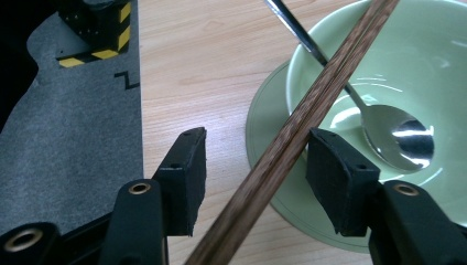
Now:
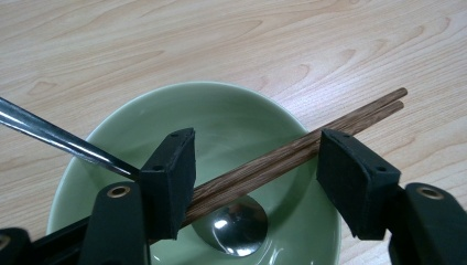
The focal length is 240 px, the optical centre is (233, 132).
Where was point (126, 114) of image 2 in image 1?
[335, 19]
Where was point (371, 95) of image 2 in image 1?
out of view
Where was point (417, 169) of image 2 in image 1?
out of view
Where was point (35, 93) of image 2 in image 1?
[208, 29]
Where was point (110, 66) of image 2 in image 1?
[268, 11]
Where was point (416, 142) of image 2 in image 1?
out of view
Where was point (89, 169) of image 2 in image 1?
[303, 60]
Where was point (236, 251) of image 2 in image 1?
[409, 159]
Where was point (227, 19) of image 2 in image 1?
out of view
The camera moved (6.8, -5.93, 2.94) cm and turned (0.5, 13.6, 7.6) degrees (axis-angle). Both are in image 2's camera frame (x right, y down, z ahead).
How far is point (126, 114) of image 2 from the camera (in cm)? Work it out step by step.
Match in image 1: (335, 19)
Lens distortion: small
Without the rotation = (335, 19) rotated by (-0.5, -13.6, -7.6) degrees = (258, 20)
Parallax in x = 258 - 126 = 132 px
Pixels from centre = 258 - 233 = 25 px
Depth = (focal length × move right - pixels from centre × move ahead) / parallax = (240 × 6.8 - 25 × 2.94) / 132 = (1632 - 73.5) / 132 = 1558.5 / 132 = 11.8 cm
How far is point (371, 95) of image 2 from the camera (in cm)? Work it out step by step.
Match in image 1: out of view, so can't triangulate
Estimated depth ≈ 20.6 cm
